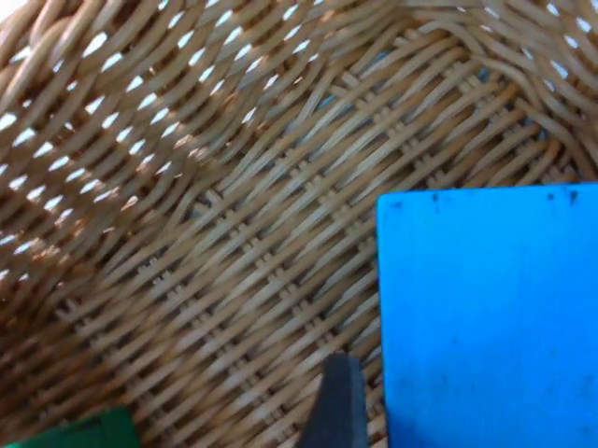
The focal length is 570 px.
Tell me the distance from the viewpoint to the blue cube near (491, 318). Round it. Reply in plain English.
Roughly 4 in from the viewpoint.
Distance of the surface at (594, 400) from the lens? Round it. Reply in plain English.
About 4 in.
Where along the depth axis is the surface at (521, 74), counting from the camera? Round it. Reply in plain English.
7 in or so.
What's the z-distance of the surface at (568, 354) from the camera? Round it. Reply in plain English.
About 4 in from the camera.
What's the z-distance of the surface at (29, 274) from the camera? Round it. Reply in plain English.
Roughly 8 in.
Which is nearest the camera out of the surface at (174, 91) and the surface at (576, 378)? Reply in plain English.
The surface at (576, 378) is closer.
